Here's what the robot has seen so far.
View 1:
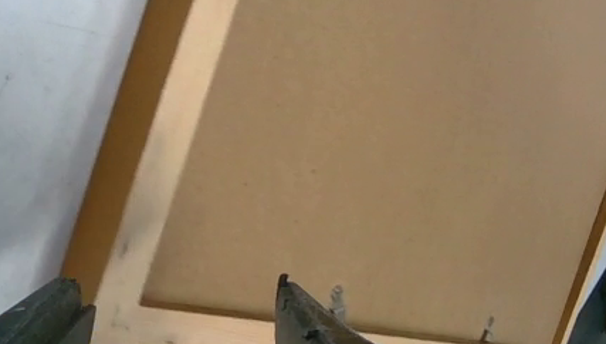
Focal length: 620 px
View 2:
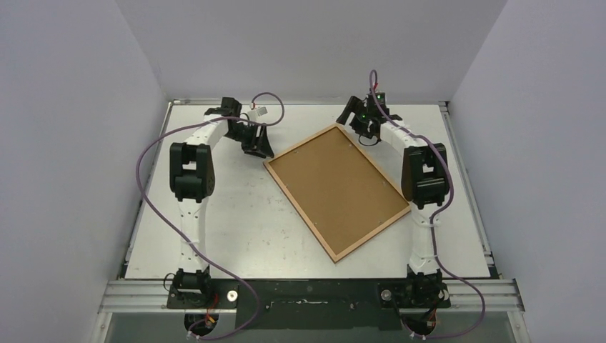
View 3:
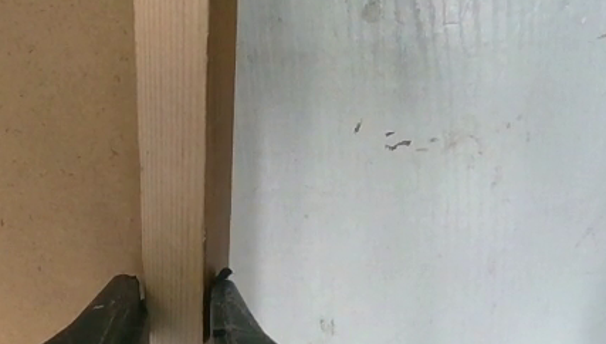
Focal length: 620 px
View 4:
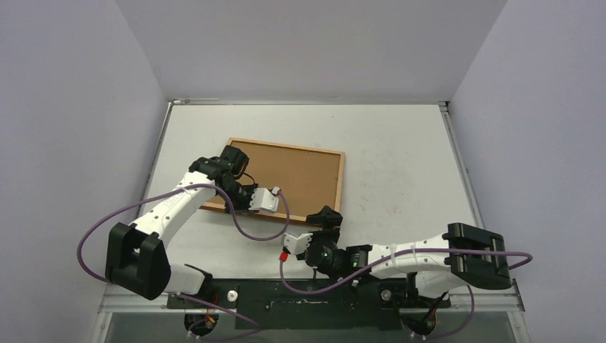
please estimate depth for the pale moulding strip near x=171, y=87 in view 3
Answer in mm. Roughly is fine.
about 123 millimetres
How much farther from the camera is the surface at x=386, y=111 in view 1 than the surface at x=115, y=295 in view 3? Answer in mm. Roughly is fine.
137 millimetres
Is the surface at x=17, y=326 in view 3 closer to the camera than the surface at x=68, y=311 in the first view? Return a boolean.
false
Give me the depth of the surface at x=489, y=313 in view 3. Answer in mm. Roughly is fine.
about 261 millimetres
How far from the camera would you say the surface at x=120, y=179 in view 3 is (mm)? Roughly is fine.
about 145 millimetres
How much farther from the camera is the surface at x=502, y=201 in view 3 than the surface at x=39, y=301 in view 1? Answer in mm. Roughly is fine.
126 millimetres
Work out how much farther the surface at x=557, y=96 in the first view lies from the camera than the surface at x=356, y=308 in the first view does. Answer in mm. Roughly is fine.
about 114 millimetres
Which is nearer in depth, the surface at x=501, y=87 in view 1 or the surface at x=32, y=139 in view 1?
the surface at x=32, y=139 in view 1
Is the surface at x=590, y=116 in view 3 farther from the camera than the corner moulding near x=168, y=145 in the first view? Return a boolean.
true
